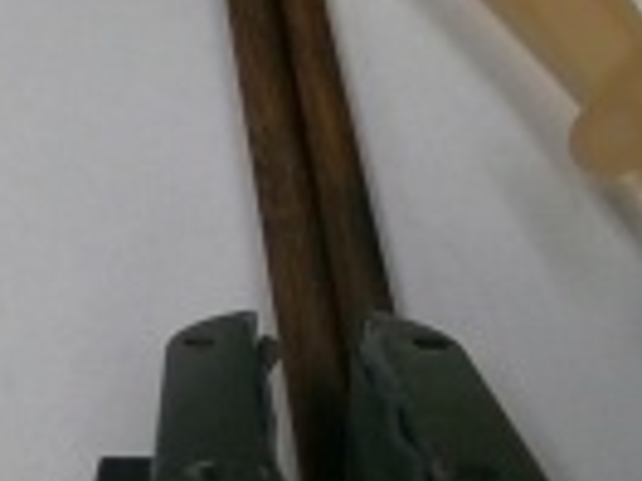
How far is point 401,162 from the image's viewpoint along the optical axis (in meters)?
0.134

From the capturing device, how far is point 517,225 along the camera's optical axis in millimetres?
131

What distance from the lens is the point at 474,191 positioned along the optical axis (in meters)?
0.133

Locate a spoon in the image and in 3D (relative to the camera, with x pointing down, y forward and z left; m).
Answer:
(600,70), at (-0.020, 0.130, -0.032)

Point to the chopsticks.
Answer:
[274, 51]

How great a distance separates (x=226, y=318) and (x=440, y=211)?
0.132ft

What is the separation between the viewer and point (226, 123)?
13.6 cm

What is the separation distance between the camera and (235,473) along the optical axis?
7.5cm

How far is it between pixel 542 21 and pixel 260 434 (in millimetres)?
74

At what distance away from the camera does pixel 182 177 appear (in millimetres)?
133

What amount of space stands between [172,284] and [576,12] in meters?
0.058

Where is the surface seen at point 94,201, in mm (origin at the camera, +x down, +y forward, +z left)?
(-5, 131, 29)

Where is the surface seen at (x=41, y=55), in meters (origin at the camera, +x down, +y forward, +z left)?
(-0.025, 0.139, 0.037)

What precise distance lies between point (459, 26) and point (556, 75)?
15mm

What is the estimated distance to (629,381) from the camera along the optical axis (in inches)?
4.86

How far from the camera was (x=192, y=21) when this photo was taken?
0.142m
